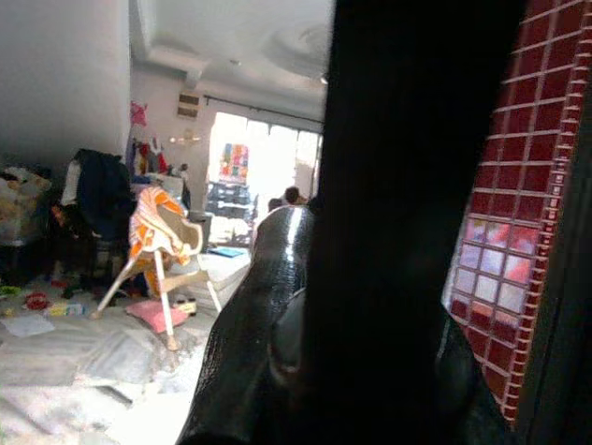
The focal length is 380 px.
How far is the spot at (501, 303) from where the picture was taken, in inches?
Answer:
26
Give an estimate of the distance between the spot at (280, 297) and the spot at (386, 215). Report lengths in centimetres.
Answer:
3
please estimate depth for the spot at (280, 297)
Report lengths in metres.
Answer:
0.07
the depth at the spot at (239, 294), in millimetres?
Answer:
76
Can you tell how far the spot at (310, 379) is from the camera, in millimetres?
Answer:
59
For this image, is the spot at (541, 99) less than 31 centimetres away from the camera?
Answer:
no
